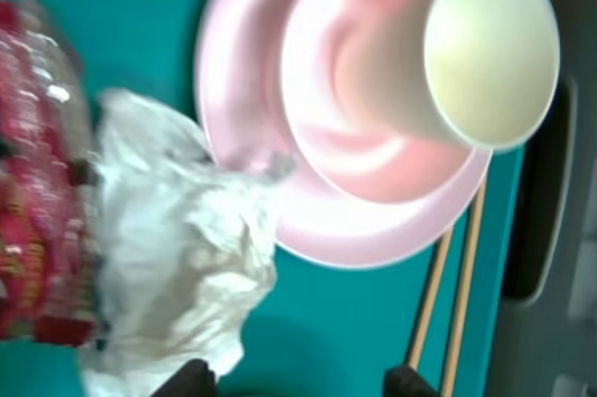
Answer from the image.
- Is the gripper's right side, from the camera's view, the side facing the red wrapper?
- no
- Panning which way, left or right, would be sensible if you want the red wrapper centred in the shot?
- left
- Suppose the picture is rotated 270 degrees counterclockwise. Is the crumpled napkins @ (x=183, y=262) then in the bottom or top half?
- top
